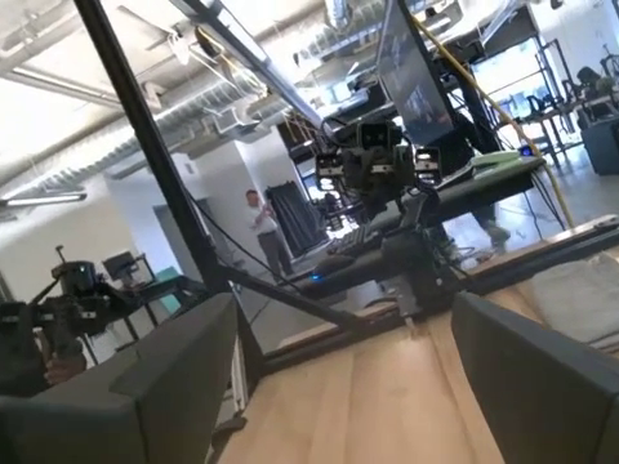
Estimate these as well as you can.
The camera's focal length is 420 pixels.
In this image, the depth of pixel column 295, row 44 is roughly 17 ft.
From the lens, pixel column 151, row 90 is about 17 ft away.
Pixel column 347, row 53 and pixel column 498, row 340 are 20 ft apart.
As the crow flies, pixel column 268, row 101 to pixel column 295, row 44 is 3 ft.
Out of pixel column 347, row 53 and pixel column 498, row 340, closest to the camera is pixel column 498, row 340.
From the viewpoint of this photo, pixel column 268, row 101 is 19 ft away.
